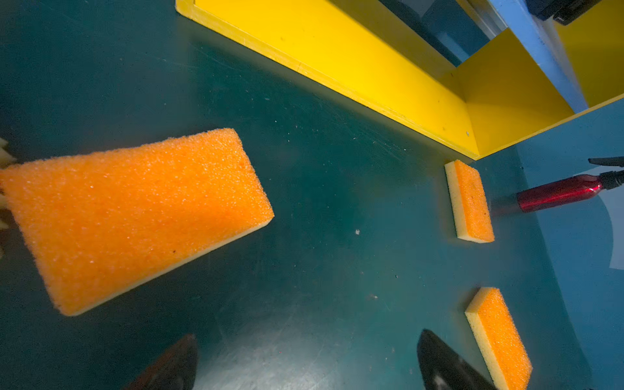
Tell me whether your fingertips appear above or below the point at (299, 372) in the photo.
above
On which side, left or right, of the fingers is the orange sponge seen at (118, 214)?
left
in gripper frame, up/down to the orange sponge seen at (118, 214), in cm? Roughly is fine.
up: 4
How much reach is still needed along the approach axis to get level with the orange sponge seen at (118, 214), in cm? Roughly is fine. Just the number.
4
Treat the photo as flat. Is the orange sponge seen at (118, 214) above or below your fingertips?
above
